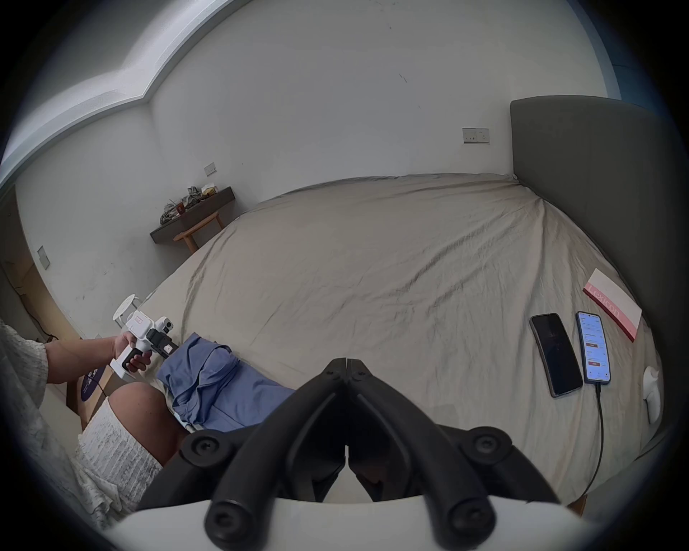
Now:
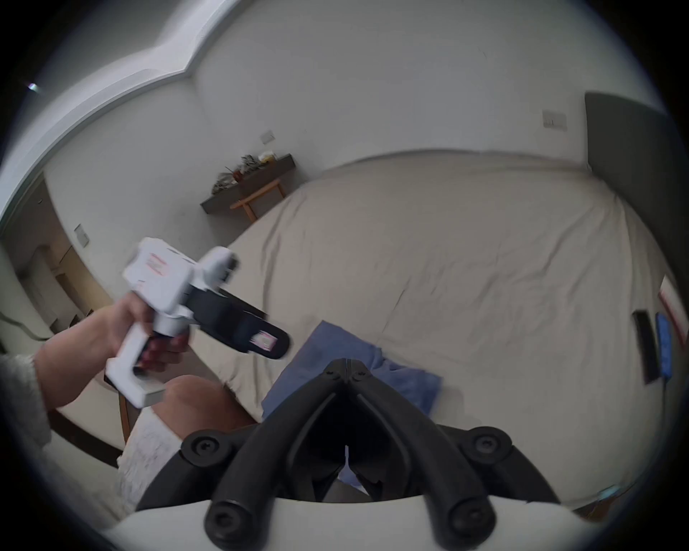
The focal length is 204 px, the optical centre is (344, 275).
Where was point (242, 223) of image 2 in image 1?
[185, 252]
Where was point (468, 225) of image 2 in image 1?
[343, 253]
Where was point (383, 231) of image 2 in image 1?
[276, 264]
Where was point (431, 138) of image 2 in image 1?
[352, 169]
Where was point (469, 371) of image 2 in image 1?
[299, 375]
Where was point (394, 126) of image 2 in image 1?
[319, 159]
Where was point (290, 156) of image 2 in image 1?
[229, 189]
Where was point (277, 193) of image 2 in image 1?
[216, 224]
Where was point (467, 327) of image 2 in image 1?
[306, 341]
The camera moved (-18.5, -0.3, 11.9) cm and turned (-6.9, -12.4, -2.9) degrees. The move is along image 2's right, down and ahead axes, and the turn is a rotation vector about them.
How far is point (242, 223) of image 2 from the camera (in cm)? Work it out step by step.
Same point in image 1: (185, 252)
Lens distortion: too large to triangulate
Depth ≈ 222.4 cm
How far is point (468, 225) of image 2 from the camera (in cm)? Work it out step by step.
Same point in image 1: (343, 253)
Lens distortion: too large to triangulate
Depth ≈ 44.2 cm
